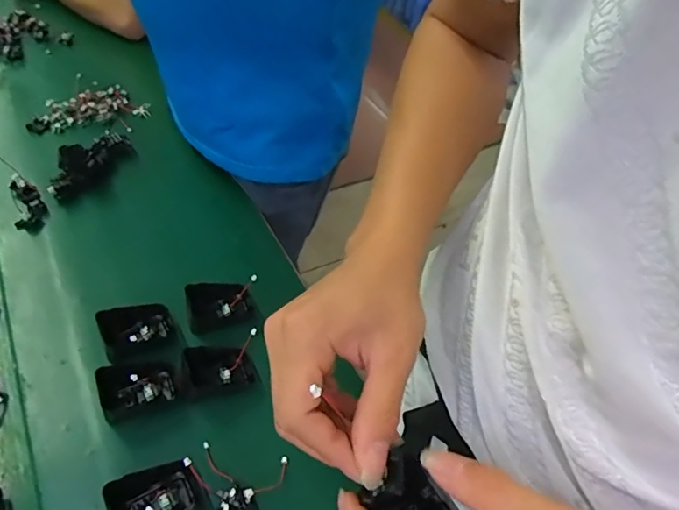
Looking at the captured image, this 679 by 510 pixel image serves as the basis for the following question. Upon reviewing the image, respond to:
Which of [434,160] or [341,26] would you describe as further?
[341,26]

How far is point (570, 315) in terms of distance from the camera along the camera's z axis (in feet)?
0.797

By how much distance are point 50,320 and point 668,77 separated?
0.514 meters

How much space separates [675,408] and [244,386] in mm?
337

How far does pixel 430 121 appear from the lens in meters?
0.350

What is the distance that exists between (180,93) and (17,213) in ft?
0.775

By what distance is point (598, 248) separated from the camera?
0.751 feet

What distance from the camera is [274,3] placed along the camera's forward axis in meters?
0.498

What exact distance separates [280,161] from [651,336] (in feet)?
1.494

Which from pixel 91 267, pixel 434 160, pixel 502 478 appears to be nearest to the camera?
pixel 502 478

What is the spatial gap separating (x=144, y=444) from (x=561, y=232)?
367 mm

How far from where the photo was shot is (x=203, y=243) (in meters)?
0.597

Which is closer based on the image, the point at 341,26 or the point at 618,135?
the point at 618,135

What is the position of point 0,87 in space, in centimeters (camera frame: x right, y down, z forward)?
(-49.8, -24.7, 70.1)

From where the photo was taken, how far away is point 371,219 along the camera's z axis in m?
0.307

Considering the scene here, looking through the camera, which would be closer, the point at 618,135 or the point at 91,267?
the point at 618,135

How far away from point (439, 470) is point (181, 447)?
274 mm

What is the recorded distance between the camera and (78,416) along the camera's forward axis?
0.418 meters

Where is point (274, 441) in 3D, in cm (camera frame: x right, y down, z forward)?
(-5.8, 16.6, 43.8)

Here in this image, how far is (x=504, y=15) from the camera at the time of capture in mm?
339

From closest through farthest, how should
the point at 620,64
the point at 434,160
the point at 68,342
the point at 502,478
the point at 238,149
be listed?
the point at 620,64 → the point at 502,478 → the point at 434,160 → the point at 68,342 → the point at 238,149

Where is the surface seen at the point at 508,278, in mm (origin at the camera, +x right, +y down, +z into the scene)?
(93, 13, 281)

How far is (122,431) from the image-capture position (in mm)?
417
